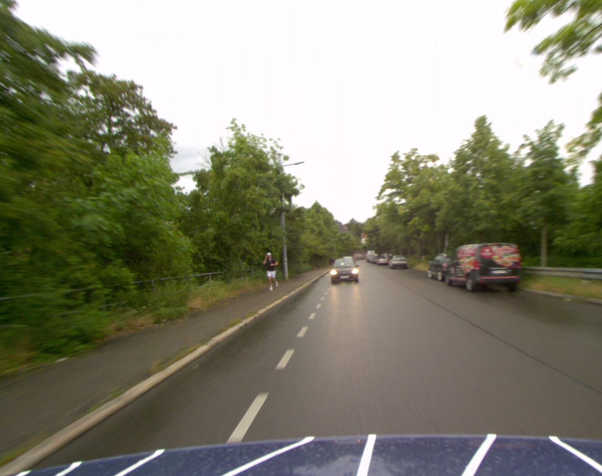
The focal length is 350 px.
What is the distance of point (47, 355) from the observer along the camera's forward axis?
652 cm

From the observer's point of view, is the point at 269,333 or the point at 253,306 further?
the point at 253,306

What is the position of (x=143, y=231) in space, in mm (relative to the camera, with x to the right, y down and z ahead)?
(-4152, -131, 10952)

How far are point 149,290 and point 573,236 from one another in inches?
698

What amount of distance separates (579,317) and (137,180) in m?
13.0

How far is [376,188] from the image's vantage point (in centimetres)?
3945

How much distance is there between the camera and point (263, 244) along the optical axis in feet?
73.6

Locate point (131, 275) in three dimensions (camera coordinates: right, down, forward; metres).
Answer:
(-4.31, 1.02, 10.49)

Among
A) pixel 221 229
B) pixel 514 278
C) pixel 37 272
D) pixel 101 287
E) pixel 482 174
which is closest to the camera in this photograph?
pixel 37 272

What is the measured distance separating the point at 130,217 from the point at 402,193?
3294 cm

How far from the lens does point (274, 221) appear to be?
27.2 metres

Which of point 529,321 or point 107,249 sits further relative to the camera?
point 529,321

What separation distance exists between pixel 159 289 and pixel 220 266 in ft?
13.4

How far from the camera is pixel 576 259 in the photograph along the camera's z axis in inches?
630

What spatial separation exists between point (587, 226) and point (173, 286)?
17.6 metres

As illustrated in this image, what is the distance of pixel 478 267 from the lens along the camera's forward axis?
39.9 ft

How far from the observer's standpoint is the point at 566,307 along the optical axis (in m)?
8.69

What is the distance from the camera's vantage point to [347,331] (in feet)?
25.5

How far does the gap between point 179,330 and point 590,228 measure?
17.2 meters

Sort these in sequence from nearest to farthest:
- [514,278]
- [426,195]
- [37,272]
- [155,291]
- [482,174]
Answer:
[37,272] < [155,291] < [514,278] < [482,174] < [426,195]

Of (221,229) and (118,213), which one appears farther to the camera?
(221,229)

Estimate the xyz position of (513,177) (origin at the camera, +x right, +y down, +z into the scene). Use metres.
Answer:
(10.76, -3.11, 16.30)

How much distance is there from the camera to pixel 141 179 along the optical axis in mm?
9845
